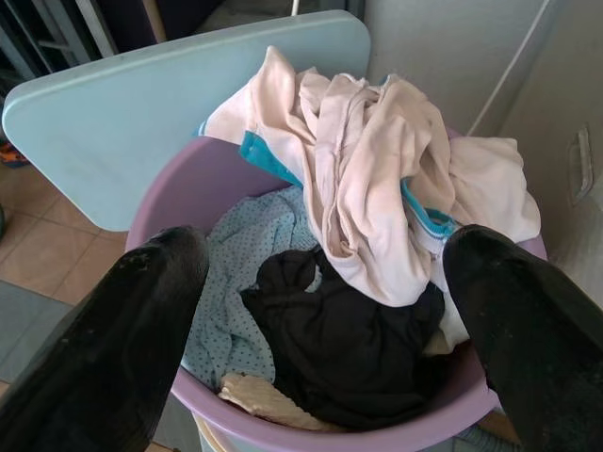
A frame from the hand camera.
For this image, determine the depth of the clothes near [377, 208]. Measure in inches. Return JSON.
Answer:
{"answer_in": 10.4}
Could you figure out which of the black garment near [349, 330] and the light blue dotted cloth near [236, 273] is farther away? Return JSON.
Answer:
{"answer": "light blue dotted cloth"}
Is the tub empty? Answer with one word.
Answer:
No
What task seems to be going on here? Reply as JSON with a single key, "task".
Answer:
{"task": "handling laundry in a tub"}
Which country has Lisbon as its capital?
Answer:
Lisbon is the capital of Portugal.
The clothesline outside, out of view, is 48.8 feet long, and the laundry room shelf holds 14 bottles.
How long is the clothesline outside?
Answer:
The clothesline outside is 48.8 feet long.
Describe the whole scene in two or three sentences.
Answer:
A round purple tub holds a pile of fabric items, including a pale pink one with blue trim, a black one and a light blue dotted one. Two dark gripper fingers reach in from the left and right sides of the view. A pale blue panel with rounded corners sits behind the tub, and a tiled floor shows on the left.
